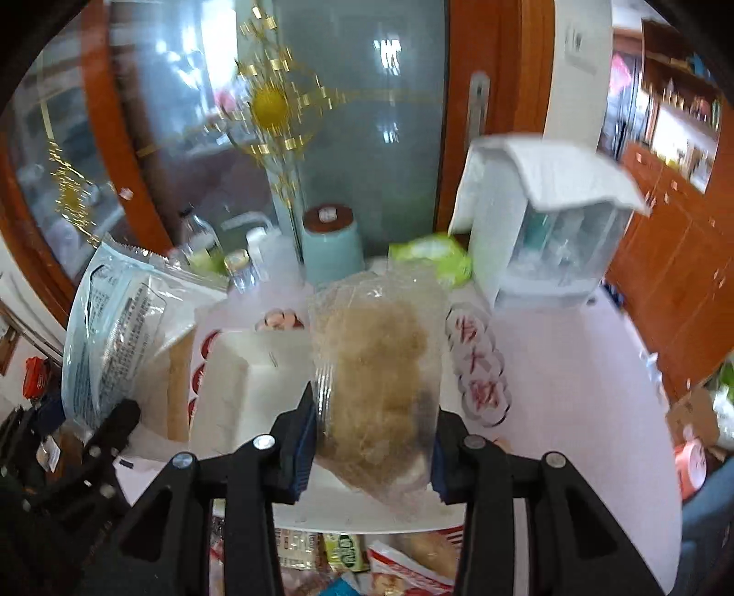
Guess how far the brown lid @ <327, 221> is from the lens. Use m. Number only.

0.441

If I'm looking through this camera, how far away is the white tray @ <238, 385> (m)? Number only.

0.389

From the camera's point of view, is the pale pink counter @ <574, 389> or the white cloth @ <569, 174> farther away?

pale pink counter

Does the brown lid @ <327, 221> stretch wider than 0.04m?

Yes.

